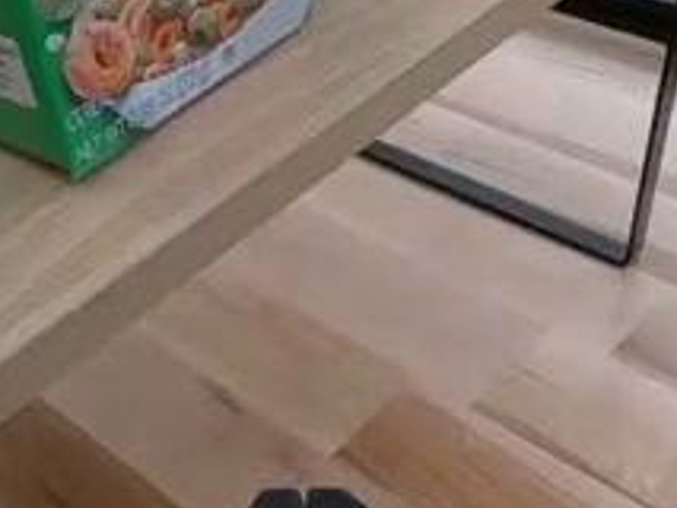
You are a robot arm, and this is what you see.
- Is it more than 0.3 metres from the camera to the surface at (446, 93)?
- yes
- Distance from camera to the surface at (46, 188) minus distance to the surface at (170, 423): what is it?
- about -0.14 metres
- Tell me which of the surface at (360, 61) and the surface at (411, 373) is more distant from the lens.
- the surface at (411, 373)
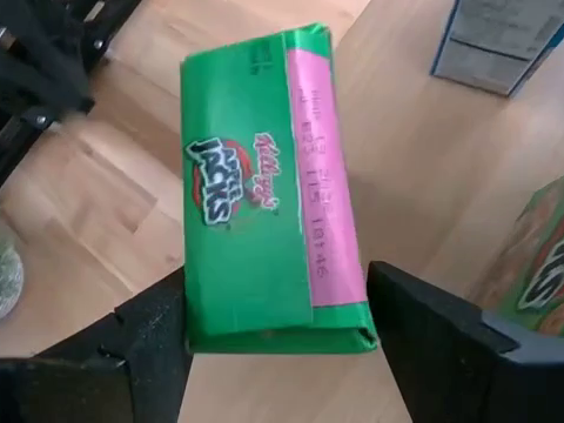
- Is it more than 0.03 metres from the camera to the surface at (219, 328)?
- yes
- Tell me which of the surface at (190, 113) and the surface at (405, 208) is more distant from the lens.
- the surface at (405, 208)
